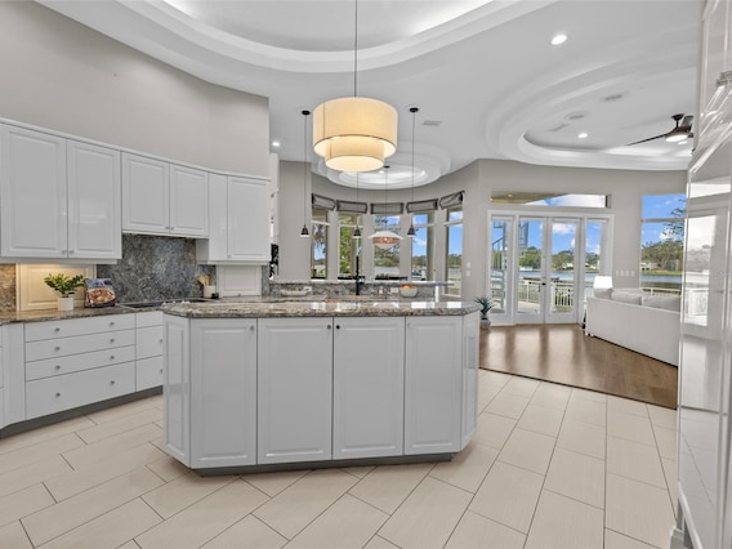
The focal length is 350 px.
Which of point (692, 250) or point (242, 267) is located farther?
point (242, 267)

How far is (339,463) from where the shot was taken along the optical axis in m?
2.22

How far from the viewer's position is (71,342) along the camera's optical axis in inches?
109

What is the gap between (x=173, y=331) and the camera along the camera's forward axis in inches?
81.4

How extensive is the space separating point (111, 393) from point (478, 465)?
3078 millimetres

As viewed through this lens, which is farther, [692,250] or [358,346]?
[358,346]

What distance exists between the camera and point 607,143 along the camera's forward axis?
7.02 meters

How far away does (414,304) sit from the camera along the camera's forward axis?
2.41 meters

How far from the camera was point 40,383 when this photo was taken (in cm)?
262

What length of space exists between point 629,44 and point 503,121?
6.06ft

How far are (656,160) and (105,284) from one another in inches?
387

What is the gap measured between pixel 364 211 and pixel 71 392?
26.7ft

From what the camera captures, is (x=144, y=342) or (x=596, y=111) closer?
(x=144, y=342)

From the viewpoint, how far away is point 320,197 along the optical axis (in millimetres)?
8894

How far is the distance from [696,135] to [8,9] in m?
4.83

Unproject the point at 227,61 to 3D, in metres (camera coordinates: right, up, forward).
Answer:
(-1.52, 2.33, 3.77)

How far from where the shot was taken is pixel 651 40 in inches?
143

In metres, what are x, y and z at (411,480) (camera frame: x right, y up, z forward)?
(0.27, -1.24, 2.14)

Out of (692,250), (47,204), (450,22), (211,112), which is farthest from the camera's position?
(211,112)

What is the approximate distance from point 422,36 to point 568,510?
413cm

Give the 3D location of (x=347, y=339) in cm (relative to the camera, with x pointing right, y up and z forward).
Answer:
(-12, -40, 213)

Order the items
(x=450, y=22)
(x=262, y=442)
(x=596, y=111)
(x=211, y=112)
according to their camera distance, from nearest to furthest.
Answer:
(x=262, y=442)
(x=450, y=22)
(x=211, y=112)
(x=596, y=111)

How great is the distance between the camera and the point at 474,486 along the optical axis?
2112 millimetres
